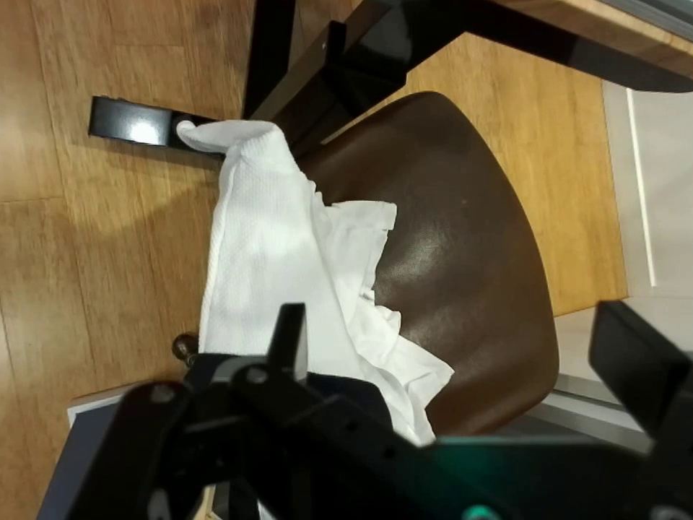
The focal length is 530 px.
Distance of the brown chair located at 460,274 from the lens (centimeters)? In this image, the depth of the brown chair located at 460,274 is roughly 83.9 centimeters.
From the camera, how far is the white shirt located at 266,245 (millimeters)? The distance from the camera to the white shirt located at 266,245 is 329 millimeters.
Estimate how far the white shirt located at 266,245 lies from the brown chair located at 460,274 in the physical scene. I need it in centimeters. As the crow flies, the brown chair located at 460,274 to the white shirt located at 266,245 is 56.1 centimeters.
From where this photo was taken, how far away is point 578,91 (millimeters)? In camera coordinates, point 578,91 has a depth of 1552 millimeters.
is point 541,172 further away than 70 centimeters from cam Yes.
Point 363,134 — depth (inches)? From where the picture was taken, point 363,134 is about 30.1 inches away.
